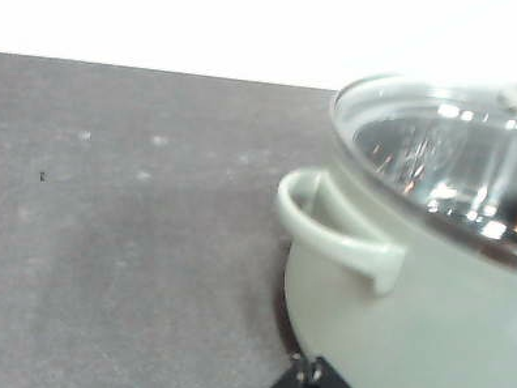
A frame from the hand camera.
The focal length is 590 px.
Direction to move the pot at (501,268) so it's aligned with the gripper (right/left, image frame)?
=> left
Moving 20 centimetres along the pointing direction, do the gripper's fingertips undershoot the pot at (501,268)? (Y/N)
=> N
